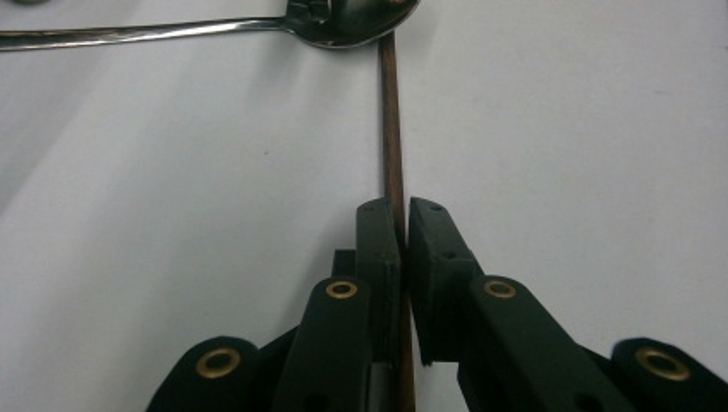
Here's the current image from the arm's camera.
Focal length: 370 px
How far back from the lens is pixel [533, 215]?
11.9 centimeters

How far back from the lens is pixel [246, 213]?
11.4 centimeters

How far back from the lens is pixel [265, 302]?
10.5 centimeters

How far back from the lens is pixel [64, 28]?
13.5 centimeters

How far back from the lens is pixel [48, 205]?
11.1 centimeters

